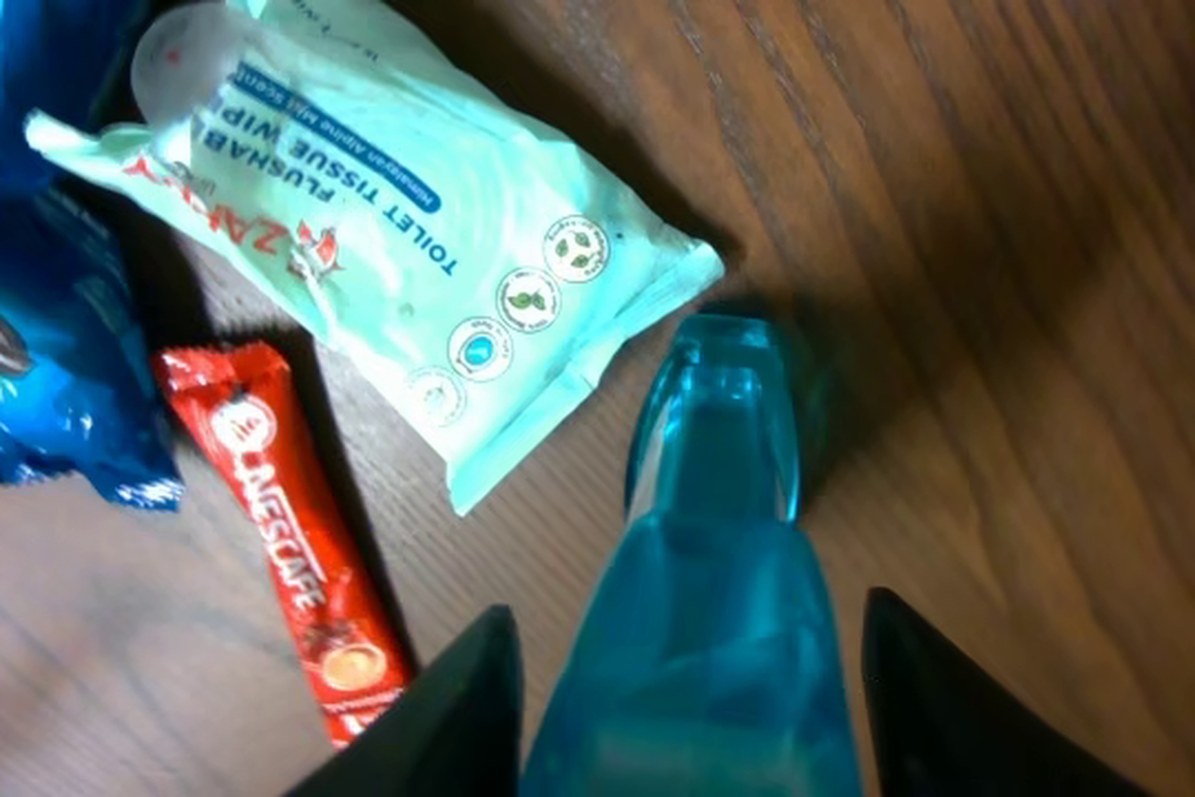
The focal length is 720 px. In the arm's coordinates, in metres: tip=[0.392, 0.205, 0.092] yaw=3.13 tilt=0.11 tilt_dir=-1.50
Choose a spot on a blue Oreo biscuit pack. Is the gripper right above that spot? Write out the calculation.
Blue Oreo biscuit pack: pixel (69, 399)
Where the gripper would land: (685, 404)
Gap right in the picture ≈ -0.147 m
Gap up in the picture ≈ 0.008 m
Picture right, in the arm's axes = (cos(yaw), sin(yaw)) = (cos(3.13), sin(3.13)) = (-1.000, 0.012)
Picture up, in the arm's axes = (-sin(yaw), cos(yaw)) = (-0.012, -1.000)
Move = gap right × picture right + gap up × picture up = -0.147 × (-1.000, 0.012) + 0.008 × (-0.012, -1.000) = (0.147, -0.010) m
New position = tip + move = (0.392, 0.205) + (0.147, -0.010) = (0.539, 0.195) m
Distance to move = √(0.147² + (-0.010)²) = 0.147 m
Lined up (within 0.02 m)? 0.147 ≥ 0.02, so no
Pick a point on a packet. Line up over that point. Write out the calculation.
Packet: pixel (443, 235)
Where the gripper would land: (685, 404)
Gap right in the picture ≈ -0.053 m
Gap up in the picture ≈ 0.046 m
Picture right, in the arm's axes = (cos(yaw), sin(yaw)) = (cos(3.13), sin(3.13)) = (-1.000, 0.012)
Picture up, in the arm's axes = (-sin(yaw), cos(yaw)) = (-0.012, -1.000)
Move = gap right × picture right + gap up × picture up = -0.053 × (-1.000, 0.012) + 0.046 × (-0.012, -1.000) = (0.052, -0.047) m
New position = tip + move = (0.392, 0.205) + (0.052, -0.047) = (0.444, 0.158) m
Distance to move = √(0.052² + (-0.047)²) = 0.070 m
Lined up before moving (within 0.02 m)? 0.070 ≥ 0.02, so no
